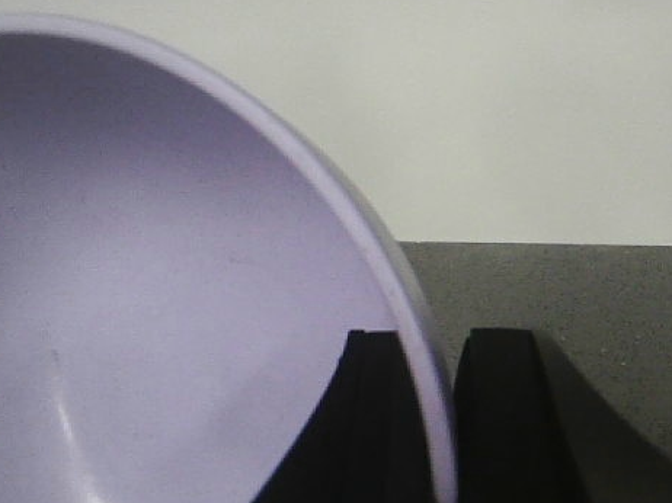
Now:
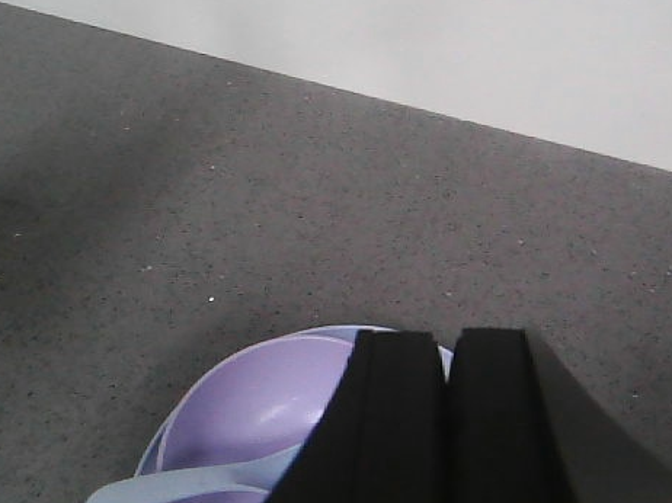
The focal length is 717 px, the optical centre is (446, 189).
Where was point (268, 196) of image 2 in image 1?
hidden
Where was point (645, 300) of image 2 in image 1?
[618, 374]
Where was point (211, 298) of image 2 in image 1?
hidden
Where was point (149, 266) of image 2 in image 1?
hidden
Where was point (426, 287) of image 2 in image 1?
hidden
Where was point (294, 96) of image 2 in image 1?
hidden
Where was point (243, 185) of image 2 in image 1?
hidden
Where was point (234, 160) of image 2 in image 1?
hidden
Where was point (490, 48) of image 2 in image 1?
[426, 172]
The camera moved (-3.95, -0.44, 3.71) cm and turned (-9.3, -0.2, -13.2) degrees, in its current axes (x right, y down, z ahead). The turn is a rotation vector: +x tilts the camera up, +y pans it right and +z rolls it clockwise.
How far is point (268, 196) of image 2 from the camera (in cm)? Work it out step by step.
In image 1: hidden, so can't triangulate
Depth ≈ 59.4 cm
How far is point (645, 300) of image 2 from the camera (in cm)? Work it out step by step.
In image 1: (618, 374)
Lens distortion: small
Corrected for the turn = (618, 374) rotated by (9.3, 0.2, 13.2) degrees = (583, 288)
Parallax in x = 583 - 645 = -62 px
Pixels from centre = 583 - 446 = 137 px
Depth = (focal length · move right - pixels from centre · move ahead) / parallax = (717 · (-3.95) - 137 · 3.71) / (-62) = (-2832.15 - 508.27) / (-62) = -3340.42 / (-62) = 53.9 cm
